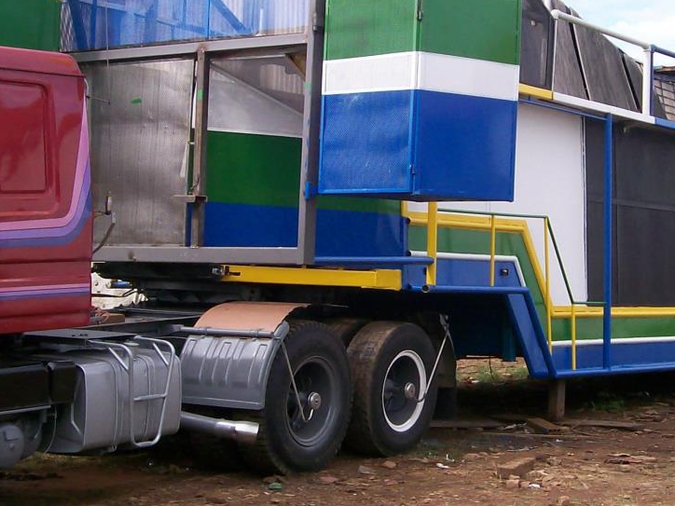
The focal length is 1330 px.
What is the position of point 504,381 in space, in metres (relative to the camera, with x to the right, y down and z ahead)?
(1.89, 1.45, 14.98)

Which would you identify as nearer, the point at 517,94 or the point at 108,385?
the point at 108,385

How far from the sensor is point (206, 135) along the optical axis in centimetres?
904

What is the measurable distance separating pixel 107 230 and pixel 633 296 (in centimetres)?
609

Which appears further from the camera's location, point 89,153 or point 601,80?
point 601,80

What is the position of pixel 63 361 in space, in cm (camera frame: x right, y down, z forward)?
(-150, 59, 742)

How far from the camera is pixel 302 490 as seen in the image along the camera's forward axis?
8374 mm

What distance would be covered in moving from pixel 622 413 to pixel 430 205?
13.6 ft

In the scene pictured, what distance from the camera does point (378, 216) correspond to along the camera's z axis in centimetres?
928

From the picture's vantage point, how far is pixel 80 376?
7416 millimetres

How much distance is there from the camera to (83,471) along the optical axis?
356 inches

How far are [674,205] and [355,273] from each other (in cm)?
498

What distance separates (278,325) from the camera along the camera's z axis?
857 centimetres

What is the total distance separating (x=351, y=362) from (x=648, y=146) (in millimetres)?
4750

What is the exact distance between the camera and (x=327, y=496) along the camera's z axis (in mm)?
8227

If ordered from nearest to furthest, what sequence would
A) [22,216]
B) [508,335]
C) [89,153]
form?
[22,216] → [89,153] → [508,335]

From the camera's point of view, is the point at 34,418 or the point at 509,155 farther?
the point at 509,155

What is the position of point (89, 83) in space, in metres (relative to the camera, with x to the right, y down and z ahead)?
(-1.80, -1.23, 9.64)

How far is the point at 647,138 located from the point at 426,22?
202 inches

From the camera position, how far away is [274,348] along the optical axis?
8.45 m

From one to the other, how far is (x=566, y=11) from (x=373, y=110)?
13.4ft

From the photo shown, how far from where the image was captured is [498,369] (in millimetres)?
15885

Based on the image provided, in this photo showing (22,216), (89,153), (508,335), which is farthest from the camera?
(508,335)
